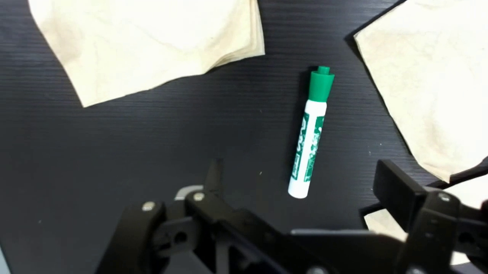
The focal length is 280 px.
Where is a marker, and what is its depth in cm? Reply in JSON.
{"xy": [321, 77], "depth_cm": 21.4}
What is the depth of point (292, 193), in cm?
26.1
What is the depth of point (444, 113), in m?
0.241
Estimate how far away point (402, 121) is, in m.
0.245
